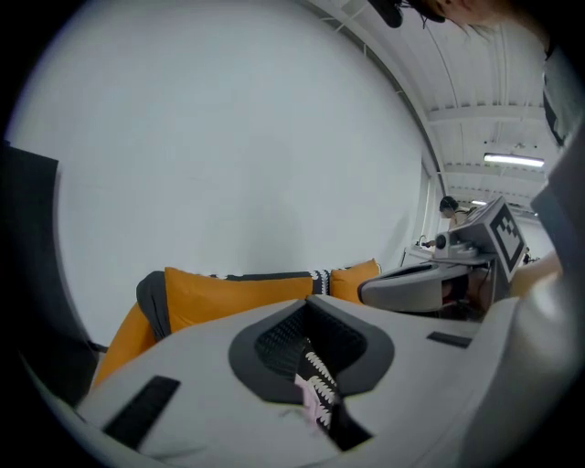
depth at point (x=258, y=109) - 47.0 cm.
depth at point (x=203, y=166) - 42.2 cm.
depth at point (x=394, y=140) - 101.5 cm.
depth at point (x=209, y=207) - 45.8 cm.
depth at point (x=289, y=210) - 61.9 cm.
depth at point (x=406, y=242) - 142.5 cm.
